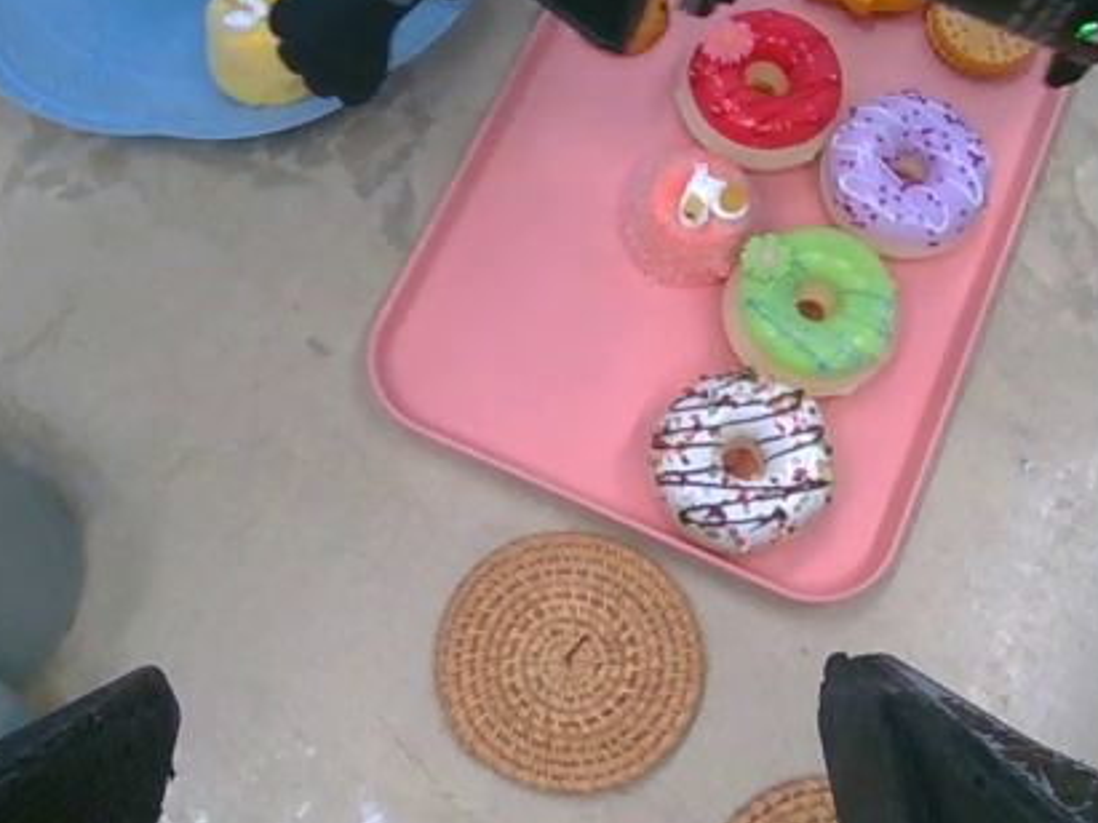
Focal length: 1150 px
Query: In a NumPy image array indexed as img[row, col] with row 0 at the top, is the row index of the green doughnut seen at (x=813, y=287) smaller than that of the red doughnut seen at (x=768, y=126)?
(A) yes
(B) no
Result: B
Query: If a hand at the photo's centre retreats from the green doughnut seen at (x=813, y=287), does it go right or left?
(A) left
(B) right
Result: A
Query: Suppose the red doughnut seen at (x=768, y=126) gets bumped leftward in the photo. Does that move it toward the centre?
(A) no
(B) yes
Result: B
